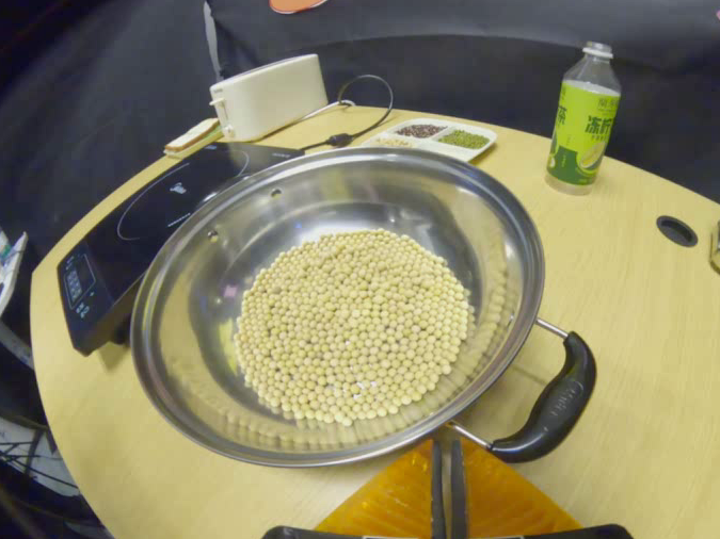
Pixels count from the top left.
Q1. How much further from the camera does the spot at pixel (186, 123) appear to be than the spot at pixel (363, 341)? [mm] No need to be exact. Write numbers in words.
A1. Five hundred forty-seven millimetres

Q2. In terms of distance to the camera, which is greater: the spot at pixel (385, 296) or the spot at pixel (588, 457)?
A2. The spot at pixel (385, 296)

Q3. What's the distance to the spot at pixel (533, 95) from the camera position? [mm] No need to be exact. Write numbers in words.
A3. Four hundred ninety-four millimetres

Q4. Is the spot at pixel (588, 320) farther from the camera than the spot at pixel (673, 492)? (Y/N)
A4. Y

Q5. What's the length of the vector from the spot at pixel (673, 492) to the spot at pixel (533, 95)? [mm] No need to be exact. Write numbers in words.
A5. Six hundred seventy-four millimetres

